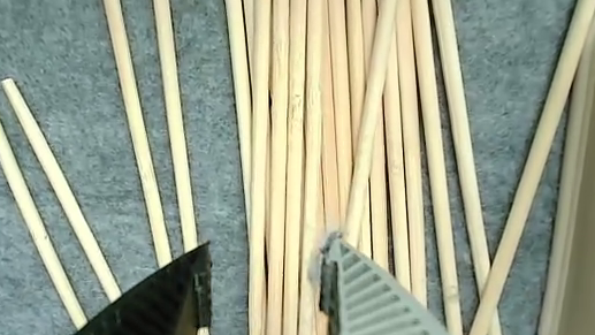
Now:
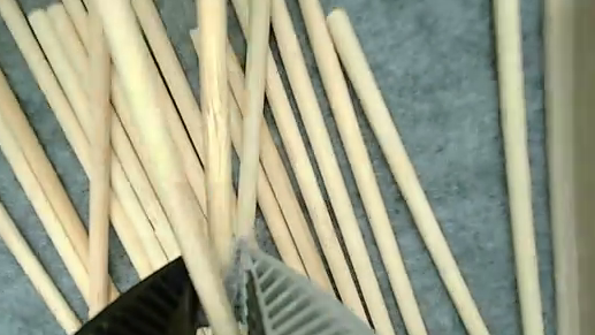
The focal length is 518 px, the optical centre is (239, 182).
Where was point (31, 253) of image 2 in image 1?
[136, 99]
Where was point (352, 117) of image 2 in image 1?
[448, 65]
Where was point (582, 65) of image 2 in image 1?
out of view
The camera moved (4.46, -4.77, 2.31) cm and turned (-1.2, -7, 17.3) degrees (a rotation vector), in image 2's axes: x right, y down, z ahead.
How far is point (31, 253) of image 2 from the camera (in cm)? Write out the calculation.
Match in image 1: (136, 99)
Lens distortion: small
Corrected for the turn = (136, 99) rotated by (1.2, 7, -17.3) degrees = (178, 114)
Parallax in x = 178 - 31 = 147 px
Pixels from centre = 178 - 239 = -61 px
Depth = (focal length * move right - pixels from centre * move ahead) / parallax = (518 * 4.46 - (-61) * 2.31) / 147 = (2310.28 - (-140.91)) / 147 = 2451.19 / 147 = 16.7 cm
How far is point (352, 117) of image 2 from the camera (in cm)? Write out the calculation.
Match in image 1: (448, 65)
Lens distortion: small
Corrected for the turn = (448, 65) rotated by (1.2, 7, -17.3) degrees = (476, -23)
Parallax in y = -23 - 117 = -140 px
Pixels from centre = -23 - 182 = -205 px
Depth = (focal length * move down - pixels from centre * move ahead) / parallax = (518 * (-4.77) - (-205) * 2.31) / (-140) = (-2470.86 - (-473.55)) / (-140) = -1997.31 / (-140) = 14.3 cm
